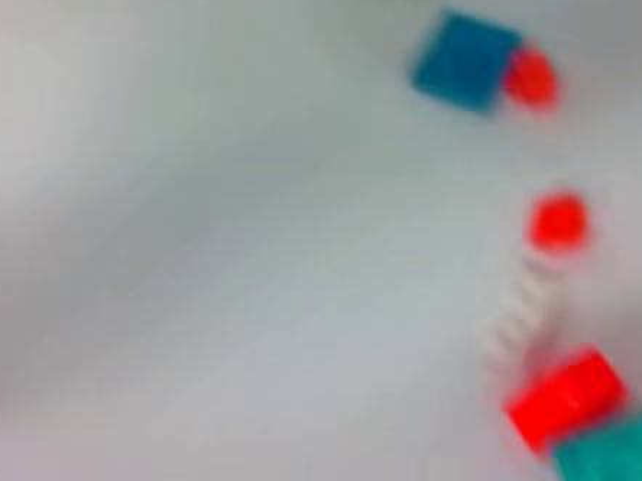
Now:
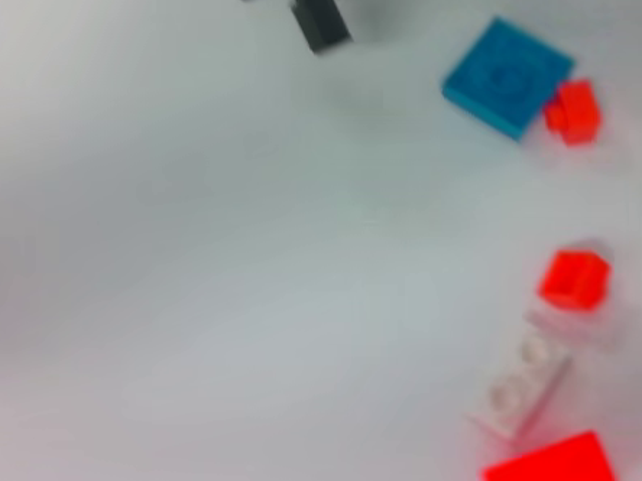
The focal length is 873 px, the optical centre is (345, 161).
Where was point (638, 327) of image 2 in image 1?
[621, 255]
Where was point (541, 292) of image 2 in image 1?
[528, 239]
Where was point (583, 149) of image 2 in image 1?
[544, 112]
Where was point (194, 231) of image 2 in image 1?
[212, 246]
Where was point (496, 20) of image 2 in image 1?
[448, 13]
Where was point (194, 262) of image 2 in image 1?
[217, 272]
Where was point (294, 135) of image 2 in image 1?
[287, 146]
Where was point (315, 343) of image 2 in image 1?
[336, 322]
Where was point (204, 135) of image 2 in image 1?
[208, 161]
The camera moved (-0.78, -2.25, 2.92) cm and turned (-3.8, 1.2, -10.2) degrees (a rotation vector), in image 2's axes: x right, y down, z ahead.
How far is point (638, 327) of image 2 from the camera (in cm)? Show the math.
In image 1: (621, 255)
Lens distortion: small
Without the rotation = (621, 255) rotated by (3.8, -1.2, 10.2) degrees = (584, 242)
Disparity in y = 242 − 327 = -85 px
Pixels from centre = 242 − 161 = 81 px
Depth = (focal length × move down − pixels from centre × move ahead) ÷ disparity = (873 × (-2.25) − 81 × 2.92) ÷ (-85) = (-1964.25 − 236.52) ÷ (-85) = -2200.77 ÷ (-85) = 25.9 cm
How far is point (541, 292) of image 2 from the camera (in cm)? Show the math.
In image 1: (528, 239)
Lens distortion: small
Without the rotation = (528, 239) rotated by (3.8, -1.2, 10.2) degrees = (497, 210)
Disparity in y = 210 − 292 = -82 px
Pixels from centre = 210 − 161 = 49 px
Depth = (focal length × move down − pixels from centre × move ahead) ÷ disparity = (873 × (-2.25) − 49 × 2.92) ÷ (-82) = (-1964.25 − 143.08) ÷ (-82) = -2107.33 ÷ (-82) = 25.7 cm
